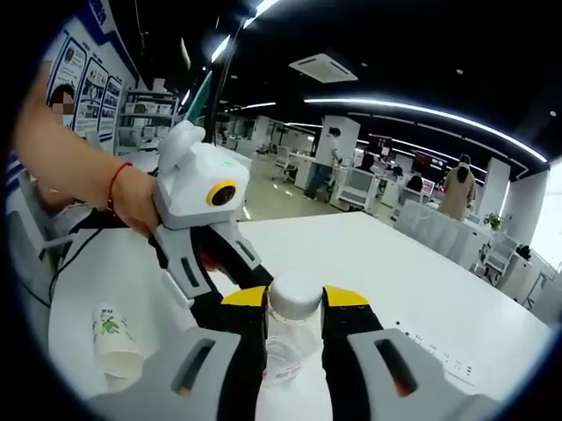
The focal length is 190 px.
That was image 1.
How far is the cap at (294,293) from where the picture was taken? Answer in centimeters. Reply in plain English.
The cap at (294,293) sits about 10 cm away.
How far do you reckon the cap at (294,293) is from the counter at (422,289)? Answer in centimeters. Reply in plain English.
Roughly 48 cm.
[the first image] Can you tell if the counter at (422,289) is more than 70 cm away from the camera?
Nope.
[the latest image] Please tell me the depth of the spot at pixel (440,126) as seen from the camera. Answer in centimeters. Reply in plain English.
It's about 327 cm away.
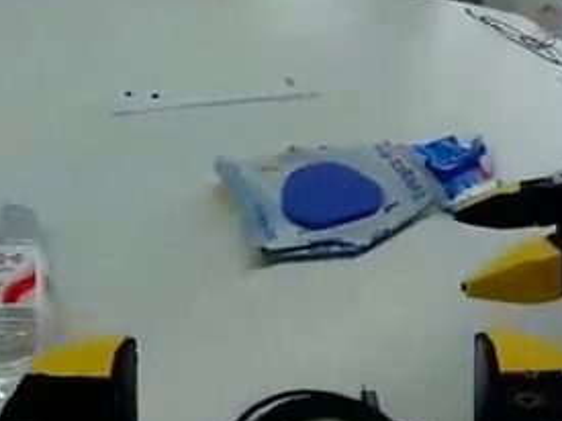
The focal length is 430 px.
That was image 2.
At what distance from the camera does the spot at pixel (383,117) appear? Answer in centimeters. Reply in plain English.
Estimated at 58 cm.
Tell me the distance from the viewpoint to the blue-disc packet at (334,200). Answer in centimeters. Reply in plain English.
Looks like 41 cm.
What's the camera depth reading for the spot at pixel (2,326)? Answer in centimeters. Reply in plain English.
Close to 21 cm.
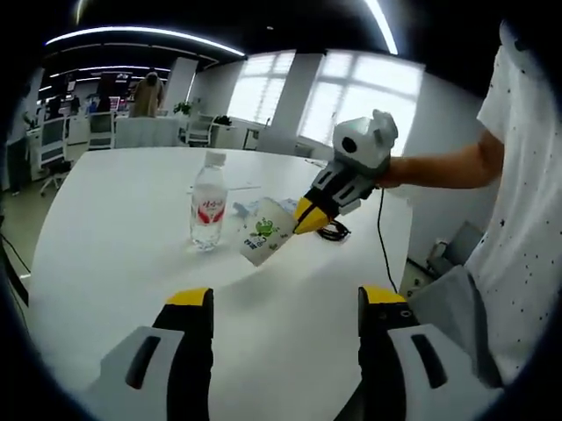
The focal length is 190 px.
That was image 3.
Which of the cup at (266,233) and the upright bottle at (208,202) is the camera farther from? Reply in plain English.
That would be the upright bottle.
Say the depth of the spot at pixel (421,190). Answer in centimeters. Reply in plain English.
Estimated at 192 cm.
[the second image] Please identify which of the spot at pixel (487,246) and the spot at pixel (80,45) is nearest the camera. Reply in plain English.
That would be the spot at pixel (487,246).
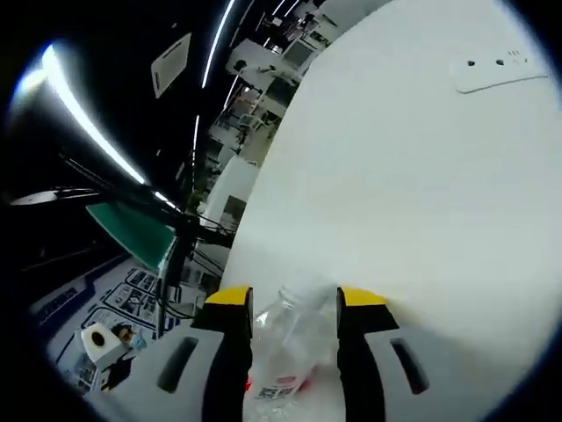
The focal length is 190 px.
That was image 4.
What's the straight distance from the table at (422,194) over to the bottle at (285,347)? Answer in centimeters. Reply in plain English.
Straight line: 18 cm.
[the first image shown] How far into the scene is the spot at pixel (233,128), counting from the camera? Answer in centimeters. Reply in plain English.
I'd estimate 477 cm.
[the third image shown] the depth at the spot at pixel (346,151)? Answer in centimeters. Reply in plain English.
That's 23 cm.
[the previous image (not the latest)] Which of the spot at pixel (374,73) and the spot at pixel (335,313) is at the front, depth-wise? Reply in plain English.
The spot at pixel (335,313) sits closer.
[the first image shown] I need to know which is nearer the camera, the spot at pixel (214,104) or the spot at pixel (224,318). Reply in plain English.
The nearer one is the spot at pixel (224,318).
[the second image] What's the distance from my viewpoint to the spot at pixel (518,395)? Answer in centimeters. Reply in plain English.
Its depth is about 8 cm.
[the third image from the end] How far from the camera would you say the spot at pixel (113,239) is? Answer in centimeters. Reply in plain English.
Somewhere near 34 cm.
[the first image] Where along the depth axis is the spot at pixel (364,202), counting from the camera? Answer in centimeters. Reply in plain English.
Estimated at 255 cm.
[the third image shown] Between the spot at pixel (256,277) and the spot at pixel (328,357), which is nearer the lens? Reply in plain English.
The spot at pixel (328,357) is nearer the lens.
